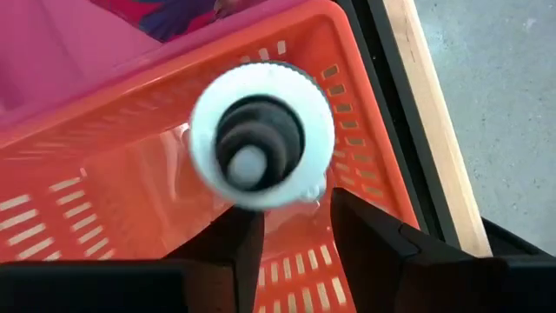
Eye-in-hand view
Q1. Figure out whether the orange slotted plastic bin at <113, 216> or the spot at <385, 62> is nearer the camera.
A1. the spot at <385, 62>

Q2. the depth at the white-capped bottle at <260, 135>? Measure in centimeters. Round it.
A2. approximately 5 centimeters

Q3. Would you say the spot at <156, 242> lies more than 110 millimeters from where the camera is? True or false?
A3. true

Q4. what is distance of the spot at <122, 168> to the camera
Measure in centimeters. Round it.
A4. approximately 15 centimeters

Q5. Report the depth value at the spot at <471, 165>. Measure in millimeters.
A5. approximately 944 millimeters

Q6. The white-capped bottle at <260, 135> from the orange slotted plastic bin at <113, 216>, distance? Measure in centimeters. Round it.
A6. approximately 14 centimeters

